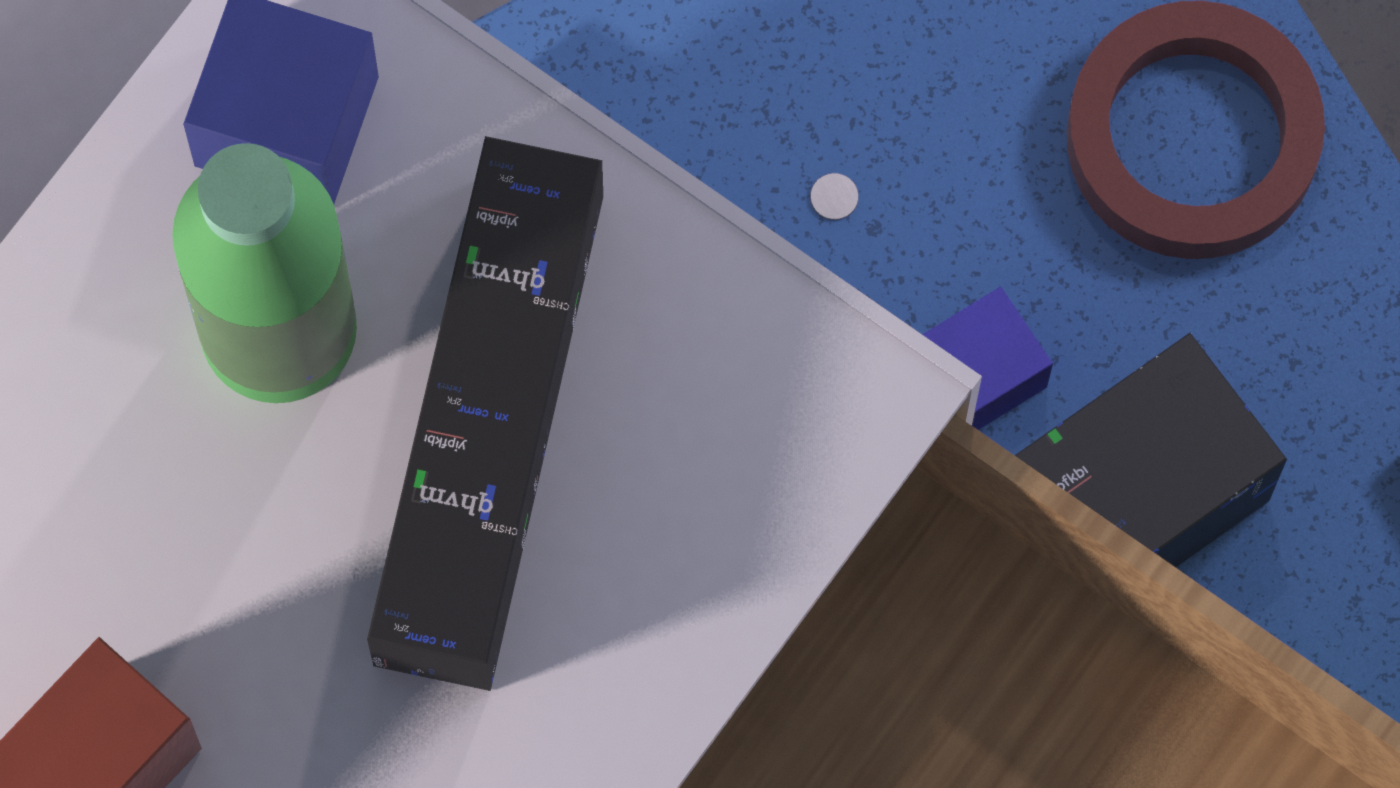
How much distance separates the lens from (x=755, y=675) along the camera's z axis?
197.9cm

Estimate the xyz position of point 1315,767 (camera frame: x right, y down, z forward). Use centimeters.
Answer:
(21.8, 13.2, 206.6)

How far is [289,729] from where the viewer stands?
1.973 metres

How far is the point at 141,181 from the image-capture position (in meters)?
2.022

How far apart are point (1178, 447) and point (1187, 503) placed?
0.024m

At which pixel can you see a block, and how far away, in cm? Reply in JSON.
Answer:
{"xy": [995, 354], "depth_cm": 246.5}

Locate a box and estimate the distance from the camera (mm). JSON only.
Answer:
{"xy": [486, 414], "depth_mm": 1956}

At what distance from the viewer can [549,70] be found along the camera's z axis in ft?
8.328

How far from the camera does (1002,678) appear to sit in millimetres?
2073

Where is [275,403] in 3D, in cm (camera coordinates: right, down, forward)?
(-14.6, 0.3, 200.2)

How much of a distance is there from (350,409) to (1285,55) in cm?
65.4

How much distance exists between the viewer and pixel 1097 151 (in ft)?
8.220

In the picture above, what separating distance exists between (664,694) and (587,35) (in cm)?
62.3

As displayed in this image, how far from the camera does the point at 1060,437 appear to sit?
2.420 metres

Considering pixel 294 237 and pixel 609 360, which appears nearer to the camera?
pixel 294 237

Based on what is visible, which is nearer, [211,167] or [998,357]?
[211,167]

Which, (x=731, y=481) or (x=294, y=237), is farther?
(x=731, y=481)

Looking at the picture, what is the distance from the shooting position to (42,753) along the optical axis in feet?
6.291

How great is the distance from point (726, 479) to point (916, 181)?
550 millimetres
